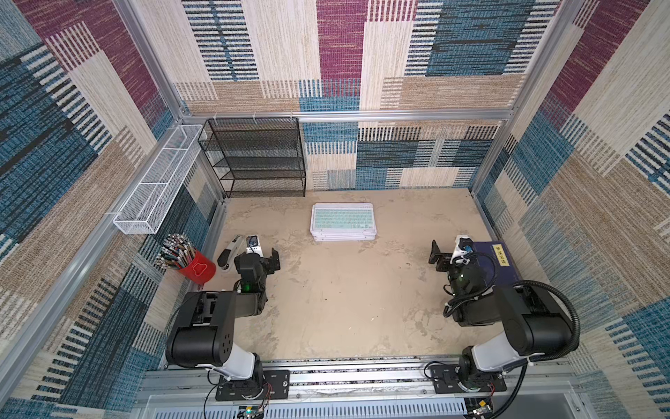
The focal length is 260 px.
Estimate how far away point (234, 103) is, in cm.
92.7
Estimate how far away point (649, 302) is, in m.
0.569
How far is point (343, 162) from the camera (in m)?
1.157
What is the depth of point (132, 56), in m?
0.747
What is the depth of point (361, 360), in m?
0.815
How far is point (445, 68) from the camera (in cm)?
85.4
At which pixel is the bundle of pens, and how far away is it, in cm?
(177, 251), 83.3 cm
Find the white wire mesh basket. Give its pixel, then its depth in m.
(148, 204), 0.733 m
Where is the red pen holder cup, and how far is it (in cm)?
(201, 270), 89.8 cm
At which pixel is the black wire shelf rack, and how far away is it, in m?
(250, 157), 1.120 m
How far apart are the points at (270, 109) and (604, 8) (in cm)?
95.1
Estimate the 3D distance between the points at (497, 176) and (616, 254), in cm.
53.6
